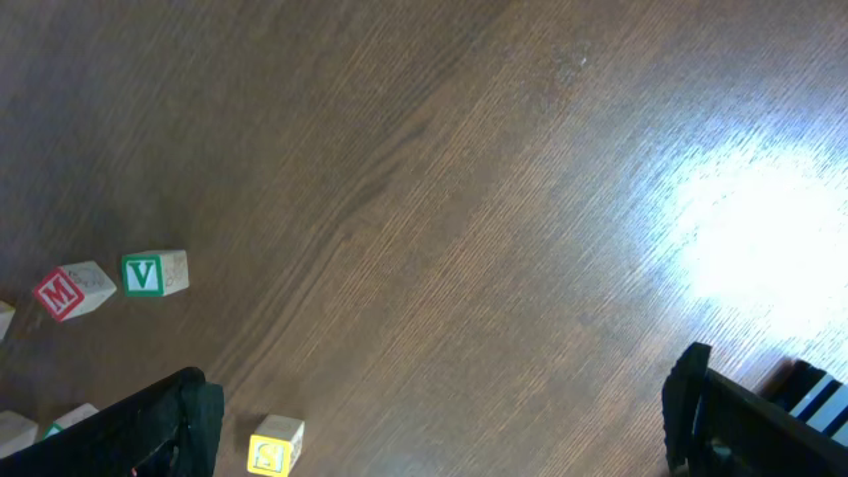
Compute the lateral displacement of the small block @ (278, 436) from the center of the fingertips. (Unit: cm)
10.5 centimeters to the left
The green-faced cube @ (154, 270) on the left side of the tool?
yes
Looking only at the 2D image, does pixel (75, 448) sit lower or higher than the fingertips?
lower
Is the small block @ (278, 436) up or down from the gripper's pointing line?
down
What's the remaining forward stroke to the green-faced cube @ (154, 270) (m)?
approx. 0.193 meters
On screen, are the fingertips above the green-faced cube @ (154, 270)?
no
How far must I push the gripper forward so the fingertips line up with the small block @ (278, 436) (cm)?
approx. 15.3 centimeters
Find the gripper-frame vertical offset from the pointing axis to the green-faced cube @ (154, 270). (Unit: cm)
7.7 centimeters down
